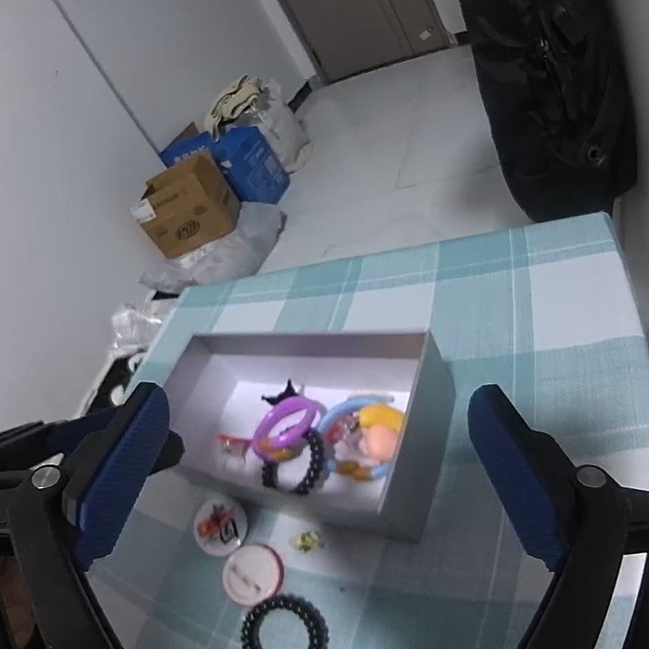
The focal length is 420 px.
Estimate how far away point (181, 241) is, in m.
1.249
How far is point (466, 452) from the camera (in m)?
0.209
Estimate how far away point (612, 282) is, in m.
0.233
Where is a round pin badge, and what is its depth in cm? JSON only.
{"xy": [220, 526], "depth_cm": 23.2}
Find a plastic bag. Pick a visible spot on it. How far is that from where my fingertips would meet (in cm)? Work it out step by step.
Where the fingertips would meet: at (323, 387), depth ≈ 12.9 cm
Plastic bag: at (235, 255), depth ≈ 119.5 cm
Forward = object depth - fingertip depth = 119.5 - 12.9 = 106.6 cm
Right of the fingertips ≈ -24.3 cm
Down from the fingertips ≈ -8.2 cm
Straight-line distance = √(forward² + right² + down²) = √(106.6² + (-24.3)² + (-8.2)²) = 109.6 cm
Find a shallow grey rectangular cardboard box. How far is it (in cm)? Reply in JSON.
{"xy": [395, 363], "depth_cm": 23.6}
